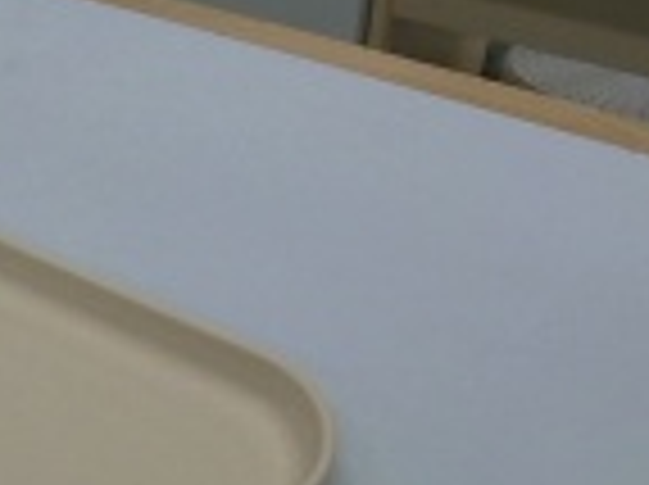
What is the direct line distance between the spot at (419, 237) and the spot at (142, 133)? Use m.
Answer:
0.117 meters.
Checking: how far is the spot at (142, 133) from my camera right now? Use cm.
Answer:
37.4 centimeters.
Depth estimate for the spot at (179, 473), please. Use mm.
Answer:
215 millimeters.
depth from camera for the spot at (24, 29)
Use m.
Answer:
0.461 meters.
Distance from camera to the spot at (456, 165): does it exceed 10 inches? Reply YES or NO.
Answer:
YES.
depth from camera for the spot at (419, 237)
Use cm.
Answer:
32.8 centimeters.
